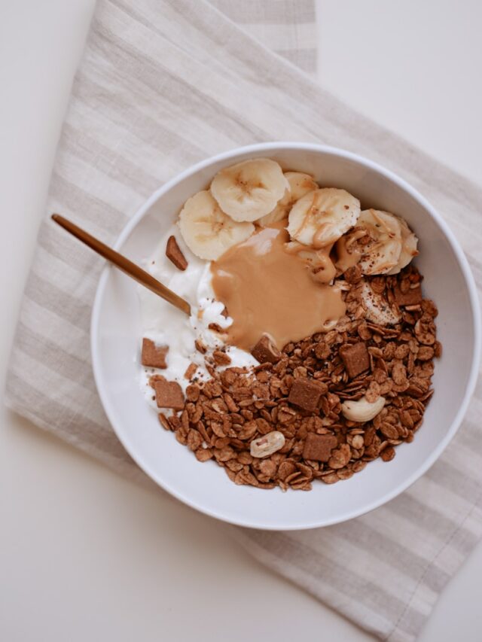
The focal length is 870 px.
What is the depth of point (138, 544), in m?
0.442
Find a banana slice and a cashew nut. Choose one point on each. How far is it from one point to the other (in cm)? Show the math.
Banana slice: at (249, 188), depth ≈ 39.4 cm
Cashew nut: at (361, 409), depth ≈ 39.7 cm
Difference across the image ≈ 11.3 cm
Depth difference = 39.7 − 39.4 = 0.3 cm
Distance = √(difference across the image² + depth difference²) = √(11.3² + 0.3²) = 11.3 cm
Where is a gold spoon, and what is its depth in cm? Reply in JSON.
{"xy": [124, 263], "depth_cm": 36.8}
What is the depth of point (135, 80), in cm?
41.6
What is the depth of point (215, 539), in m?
0.439
